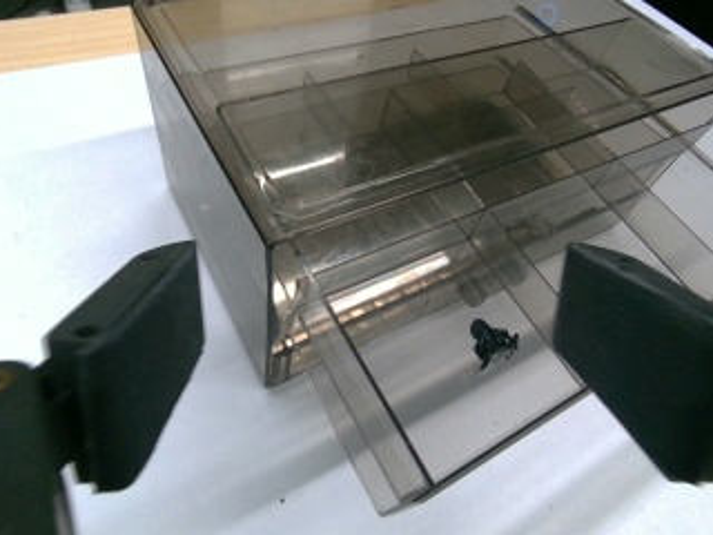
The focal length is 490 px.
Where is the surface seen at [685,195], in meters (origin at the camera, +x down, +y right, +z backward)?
(-0.035, 0.159, -0.236)

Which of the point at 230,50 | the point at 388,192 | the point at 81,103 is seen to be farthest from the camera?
the point at 81,103

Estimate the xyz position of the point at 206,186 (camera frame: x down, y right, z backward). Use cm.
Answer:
(-2.9, -5.3, -16.9)

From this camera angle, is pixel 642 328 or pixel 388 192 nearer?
pixel 642 328

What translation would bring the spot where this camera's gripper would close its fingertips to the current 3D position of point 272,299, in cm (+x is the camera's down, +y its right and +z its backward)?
(0.2, -3.3, -3.6)

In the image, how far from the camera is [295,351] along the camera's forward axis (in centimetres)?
18.9

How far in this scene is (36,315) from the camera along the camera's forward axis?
213 millimetres

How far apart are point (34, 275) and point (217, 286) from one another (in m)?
0.085

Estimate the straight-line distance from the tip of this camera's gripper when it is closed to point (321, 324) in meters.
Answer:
0.026

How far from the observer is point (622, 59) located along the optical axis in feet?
0.799

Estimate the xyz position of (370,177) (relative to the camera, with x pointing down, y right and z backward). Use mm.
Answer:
(-27, 4, -148)

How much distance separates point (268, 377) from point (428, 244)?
0.086m

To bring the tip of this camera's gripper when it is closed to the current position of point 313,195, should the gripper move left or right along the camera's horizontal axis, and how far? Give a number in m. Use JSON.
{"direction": "left", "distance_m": 0.020}

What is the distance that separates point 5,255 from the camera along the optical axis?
0.227m

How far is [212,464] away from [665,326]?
0.169 metres

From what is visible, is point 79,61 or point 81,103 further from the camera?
point 79,61

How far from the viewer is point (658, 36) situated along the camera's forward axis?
23.2cm

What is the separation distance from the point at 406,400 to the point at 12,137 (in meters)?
0.261

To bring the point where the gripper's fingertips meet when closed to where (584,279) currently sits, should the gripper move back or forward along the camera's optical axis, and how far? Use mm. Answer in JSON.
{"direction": "back", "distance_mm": 19}

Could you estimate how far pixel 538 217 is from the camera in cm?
19.7

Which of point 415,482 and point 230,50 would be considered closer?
point 415,482

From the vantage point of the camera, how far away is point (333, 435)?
203 mm

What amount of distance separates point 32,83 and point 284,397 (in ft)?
0.842

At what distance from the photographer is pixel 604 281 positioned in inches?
3.52

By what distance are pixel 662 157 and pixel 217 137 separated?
0.203 m

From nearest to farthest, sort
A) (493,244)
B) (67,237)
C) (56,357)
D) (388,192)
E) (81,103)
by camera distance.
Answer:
(56,357) < (388,192) < (493,244) < (67,237) < (81,103)

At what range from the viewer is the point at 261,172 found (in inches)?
5.50
